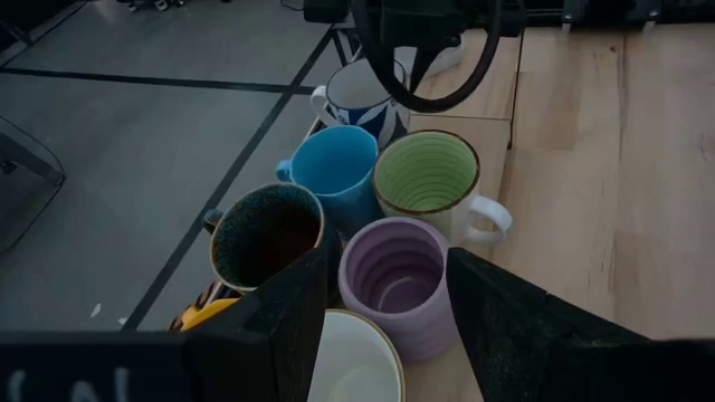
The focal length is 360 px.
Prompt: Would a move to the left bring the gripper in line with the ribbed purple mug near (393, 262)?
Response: No.

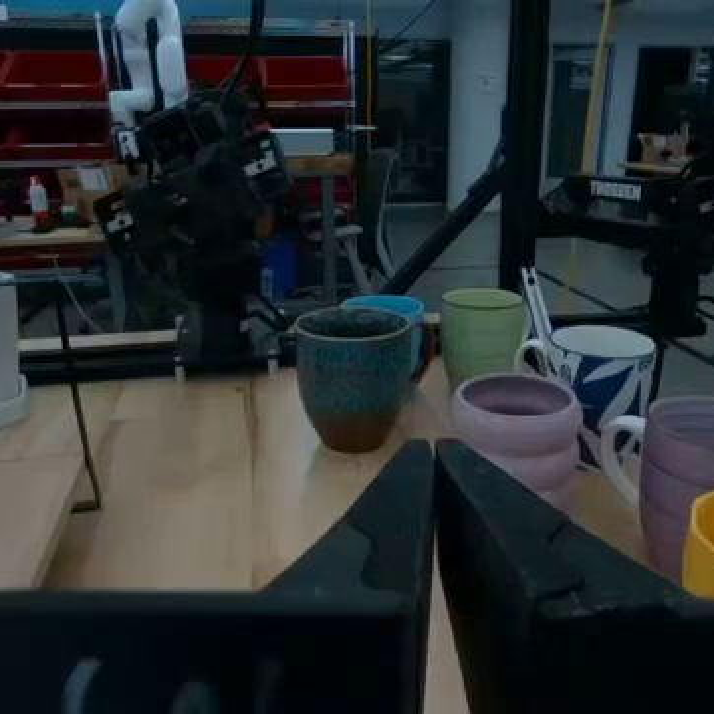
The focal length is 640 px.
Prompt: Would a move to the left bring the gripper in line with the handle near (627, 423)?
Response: No.

